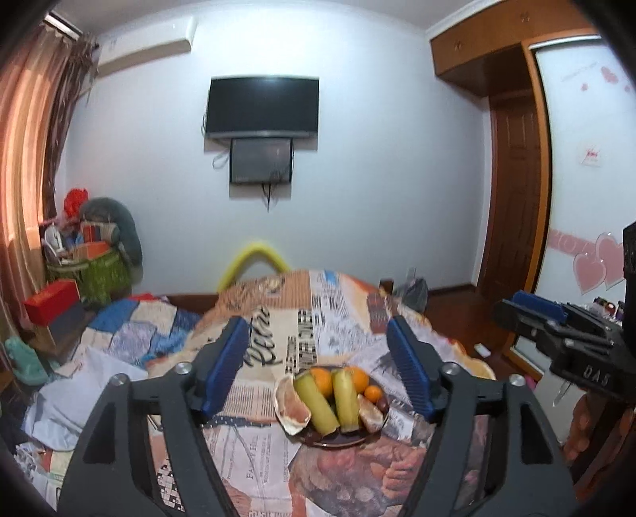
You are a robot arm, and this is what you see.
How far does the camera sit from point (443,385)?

66 mm

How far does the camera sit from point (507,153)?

1611 mm

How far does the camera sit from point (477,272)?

2168 mm

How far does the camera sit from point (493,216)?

1919 mm

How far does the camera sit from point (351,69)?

1432 mm

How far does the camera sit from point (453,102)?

1671 mm

